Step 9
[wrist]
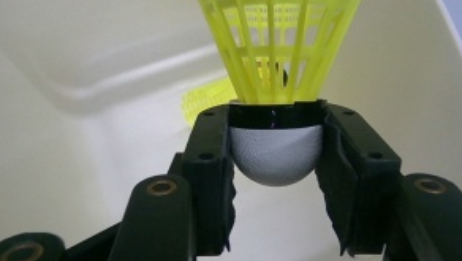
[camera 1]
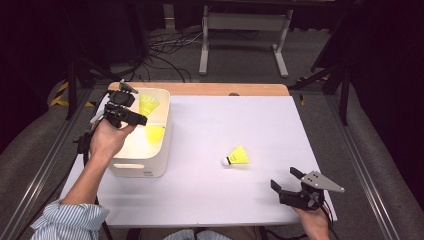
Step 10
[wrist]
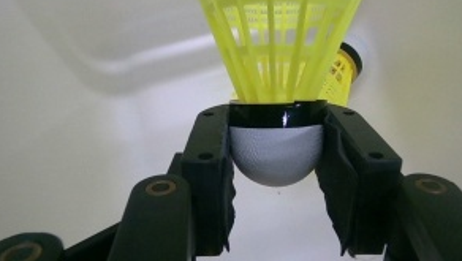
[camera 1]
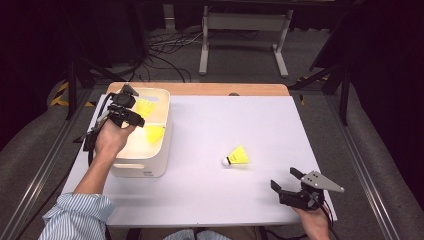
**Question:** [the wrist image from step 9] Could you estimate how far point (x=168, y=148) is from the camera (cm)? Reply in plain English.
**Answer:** As far as I can tell, point (x=168, y=148) is 24.8 cm from the camera.

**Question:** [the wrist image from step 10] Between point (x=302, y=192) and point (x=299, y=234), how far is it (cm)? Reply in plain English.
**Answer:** The real-world distance between point (x=299, y=234) and point (x=302, y=192) is approximately 2.6 cm.

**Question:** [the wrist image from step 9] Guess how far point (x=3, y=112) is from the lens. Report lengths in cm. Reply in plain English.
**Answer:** The depth of point (x=3, y=112) is 25.2 cm.

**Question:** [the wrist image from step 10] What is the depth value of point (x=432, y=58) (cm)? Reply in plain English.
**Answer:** Point (x=432, y=58) lies at roughly 21.8 cm from the camera.

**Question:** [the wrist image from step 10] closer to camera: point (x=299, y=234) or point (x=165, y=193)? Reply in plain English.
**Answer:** Depth-wise, of point (x=299, y=234) and point (x=165, y=193), the nearer is point (x=165, y=193).

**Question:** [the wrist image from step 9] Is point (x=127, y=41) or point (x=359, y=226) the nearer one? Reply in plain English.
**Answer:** In the depth comparison of point (x=127, y=41) and point (x=359, y=226), the closer one is point (x=359, y=226).

